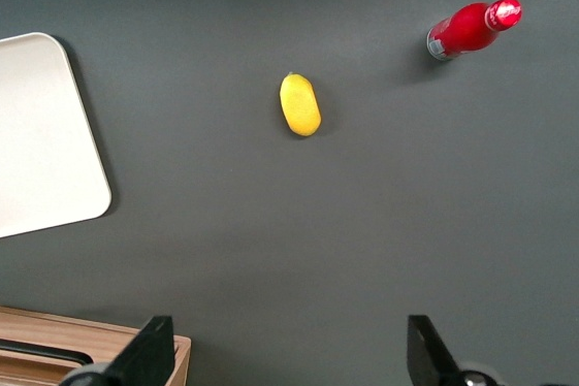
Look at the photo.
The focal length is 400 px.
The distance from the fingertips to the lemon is 40.2 cm.
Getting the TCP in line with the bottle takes 18.1 cm to the right and 18.7 cm up.
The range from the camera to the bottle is 41.7 cm.
